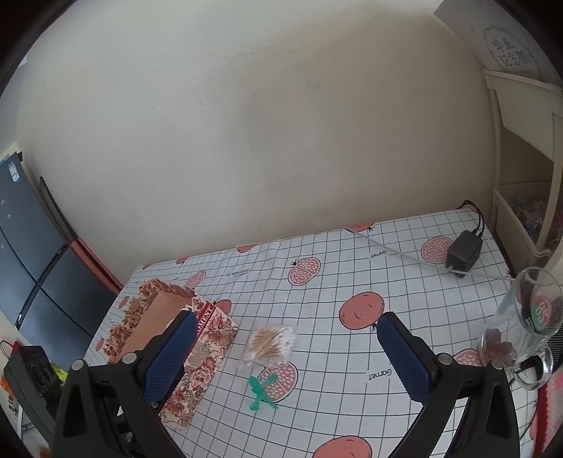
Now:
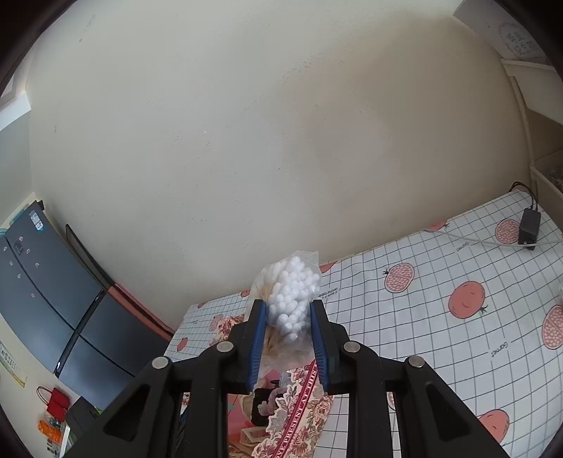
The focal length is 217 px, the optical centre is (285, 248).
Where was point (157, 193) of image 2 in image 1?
[117, 157]
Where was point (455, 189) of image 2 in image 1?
[393, 193]
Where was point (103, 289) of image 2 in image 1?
[66, 242]
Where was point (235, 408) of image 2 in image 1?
hidden
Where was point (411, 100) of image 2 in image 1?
[356, 95]
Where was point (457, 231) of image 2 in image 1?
[380, 237]
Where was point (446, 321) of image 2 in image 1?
[332, 326]
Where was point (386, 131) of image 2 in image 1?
[321, 123]
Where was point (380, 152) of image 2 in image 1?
[313, 143]
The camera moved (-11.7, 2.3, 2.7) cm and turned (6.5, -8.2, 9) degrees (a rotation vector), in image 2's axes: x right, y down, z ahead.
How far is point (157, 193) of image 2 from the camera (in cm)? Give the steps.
In image 1: (117, 157)
Lens distortion: too large to triangulate
Depth ≈ 62.3 cm
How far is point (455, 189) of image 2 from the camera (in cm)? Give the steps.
In image 1: (393, 193)
Lens distortion: too large to triangulate
Depth ≈ 38.1 cm
